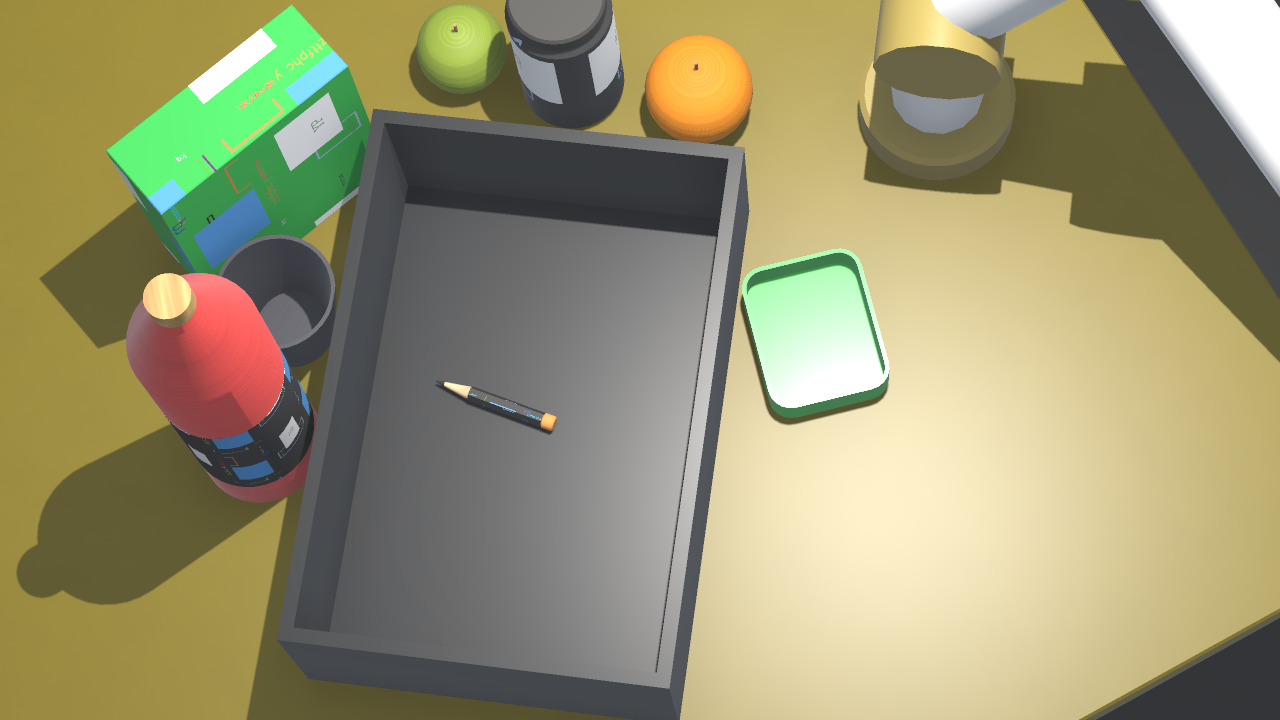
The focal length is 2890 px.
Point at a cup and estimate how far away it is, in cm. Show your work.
Location: (288, 292)
Edge pixels: (251, 240), (330, 341)
Apparent span = √((330 − 251)² + (341 − 240)²) = 128 px
Physical span ≈ 9.0 cm
Distance from the camera = focal length × physical span / apparent span = 2890 × 9.0 / 128 = 203.2 cm
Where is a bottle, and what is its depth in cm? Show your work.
Location: (223, 384)
Edge pixels: (166, 417), (281, 351)
Apparent span = √((281 − 166)² + (417 − 351)²) = 133 px
Physical span ≈ 8.5 cm
Distance from the camera = focal length × physical span / apparent span = 2890 × 8.5 / 133 = 184.7 cm
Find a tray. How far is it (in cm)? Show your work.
Location: (815, 333)
Edge pixels: (755, 349), (875, 317)
Apparent span = √((875 − 755)² + (349 − 317)²) = 124 px
Physical span ≈ 8.8 cm
Distance from the camera = focal length × physical span / apparent span = 2890 × 8.8 / 124 = 205.1 cm
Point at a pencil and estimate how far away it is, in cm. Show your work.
Location: (503, 405)
Edge pixels: (436, 380), (555, 424)
Apparent span = √((555 − 436)² + (424 − 380)²) = 127 px
Physical span ≈ 9.3 cm
Distance from the camera = focal length × physical span / apparent span = 2890 × 9.3 / 127 = 211.6 cm
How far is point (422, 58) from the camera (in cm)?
210.4
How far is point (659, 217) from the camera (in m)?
2.098
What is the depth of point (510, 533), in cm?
202.9
